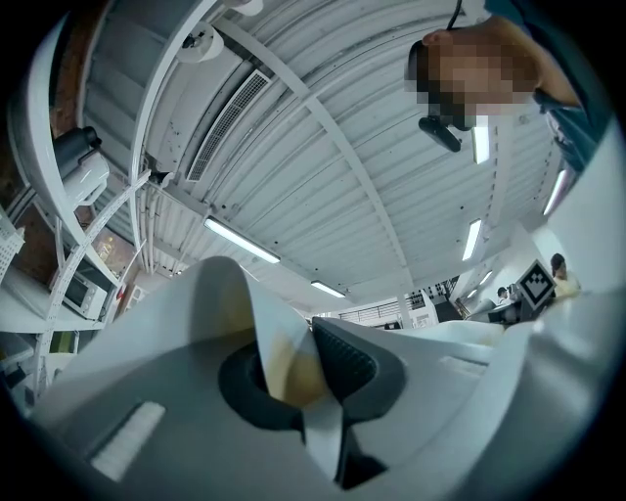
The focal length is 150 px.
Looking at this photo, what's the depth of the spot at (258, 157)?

140.1 cm from the camera.

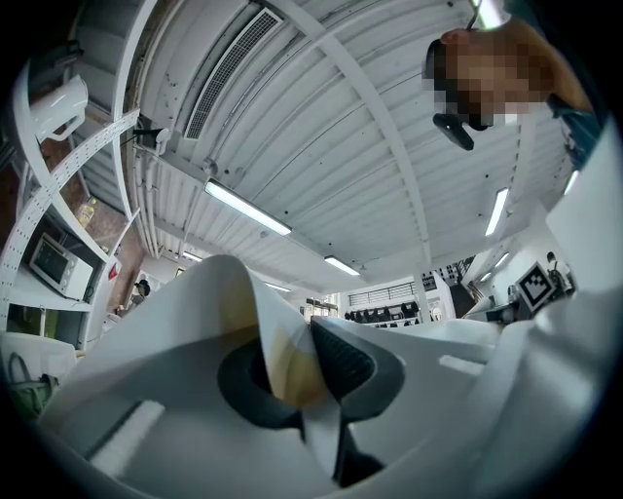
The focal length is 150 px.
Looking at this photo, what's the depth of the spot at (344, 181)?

173.5 cm from the camera.

